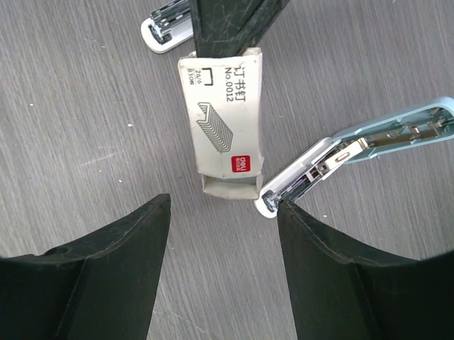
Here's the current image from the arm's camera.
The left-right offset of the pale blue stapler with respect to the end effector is 14.3 centimeters right.
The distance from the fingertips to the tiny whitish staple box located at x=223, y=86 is 6.6 centimeters.
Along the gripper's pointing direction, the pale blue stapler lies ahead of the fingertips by 6.8 centimeters.
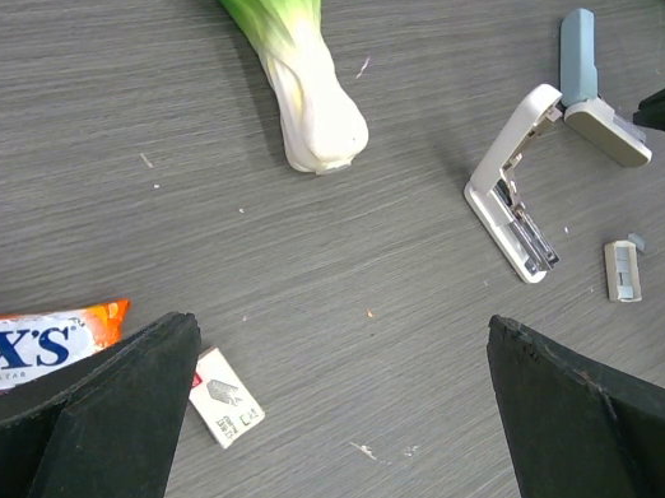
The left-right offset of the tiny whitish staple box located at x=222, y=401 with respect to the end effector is 7.5 centimeters left.
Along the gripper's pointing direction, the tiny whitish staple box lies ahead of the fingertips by 4.9 centimeters.
